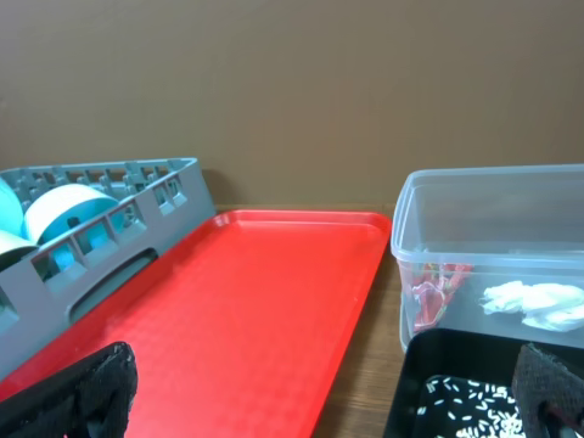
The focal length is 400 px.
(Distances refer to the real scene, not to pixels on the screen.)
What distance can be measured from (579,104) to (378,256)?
0.312m

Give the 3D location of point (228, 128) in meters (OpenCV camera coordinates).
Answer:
(-0.102, -0.147, 0.649)

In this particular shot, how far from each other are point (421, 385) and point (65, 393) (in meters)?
0.279

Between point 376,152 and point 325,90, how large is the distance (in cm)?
11.6

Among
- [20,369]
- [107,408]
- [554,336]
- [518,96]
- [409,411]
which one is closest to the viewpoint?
[107,408]

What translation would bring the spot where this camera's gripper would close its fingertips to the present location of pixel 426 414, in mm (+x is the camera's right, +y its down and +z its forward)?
(89, 107, 182)

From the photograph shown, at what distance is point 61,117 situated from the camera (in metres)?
0.771

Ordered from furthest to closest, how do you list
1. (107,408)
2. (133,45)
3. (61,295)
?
(133,45) → (61,295) → (107,408)

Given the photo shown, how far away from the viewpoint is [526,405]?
8.5 centimetres

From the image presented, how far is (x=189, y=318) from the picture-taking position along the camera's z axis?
43.7 centimetres

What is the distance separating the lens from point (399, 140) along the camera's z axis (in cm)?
55.7

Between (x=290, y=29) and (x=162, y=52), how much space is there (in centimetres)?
21.7

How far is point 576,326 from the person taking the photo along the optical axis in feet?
0.969

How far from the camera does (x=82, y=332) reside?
0.436m

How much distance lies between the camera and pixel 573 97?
454mm

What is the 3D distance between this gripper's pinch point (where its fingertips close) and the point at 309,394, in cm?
24.4

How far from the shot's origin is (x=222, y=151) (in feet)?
2.213

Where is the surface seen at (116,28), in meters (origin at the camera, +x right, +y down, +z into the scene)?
(-0.275, -0.300, 0.642)

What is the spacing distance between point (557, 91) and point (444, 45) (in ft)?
0.493

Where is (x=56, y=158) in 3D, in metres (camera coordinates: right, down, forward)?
(-0.468, -0.121, 0.826)

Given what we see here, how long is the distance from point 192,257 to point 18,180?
0.504m

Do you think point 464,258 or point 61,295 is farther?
point 61,295

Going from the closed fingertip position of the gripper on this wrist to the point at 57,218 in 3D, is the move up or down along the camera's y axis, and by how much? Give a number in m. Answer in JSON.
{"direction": "up", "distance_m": 0.035}

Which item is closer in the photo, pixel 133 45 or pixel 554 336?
pixel 554 336

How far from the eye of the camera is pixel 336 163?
0.608 meters

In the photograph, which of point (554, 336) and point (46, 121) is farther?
point (46, 121)

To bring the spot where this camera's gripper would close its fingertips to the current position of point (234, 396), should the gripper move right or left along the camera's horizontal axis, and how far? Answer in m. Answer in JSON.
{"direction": "left", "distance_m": 0.055}
